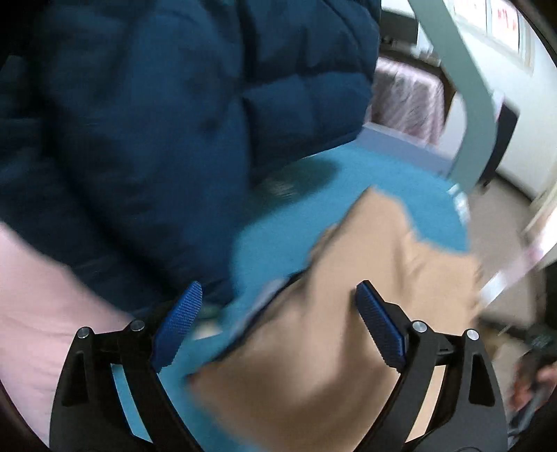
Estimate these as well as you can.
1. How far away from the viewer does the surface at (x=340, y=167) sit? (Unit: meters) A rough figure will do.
0.54 m.
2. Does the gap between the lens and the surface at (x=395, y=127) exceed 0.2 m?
Yep.
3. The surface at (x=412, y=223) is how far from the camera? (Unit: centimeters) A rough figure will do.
41 cm.
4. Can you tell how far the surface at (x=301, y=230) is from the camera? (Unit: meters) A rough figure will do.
0.42 m.
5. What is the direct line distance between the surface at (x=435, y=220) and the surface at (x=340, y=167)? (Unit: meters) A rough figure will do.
0.28 m.
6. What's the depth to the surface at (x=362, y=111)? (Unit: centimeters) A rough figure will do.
30 cm.
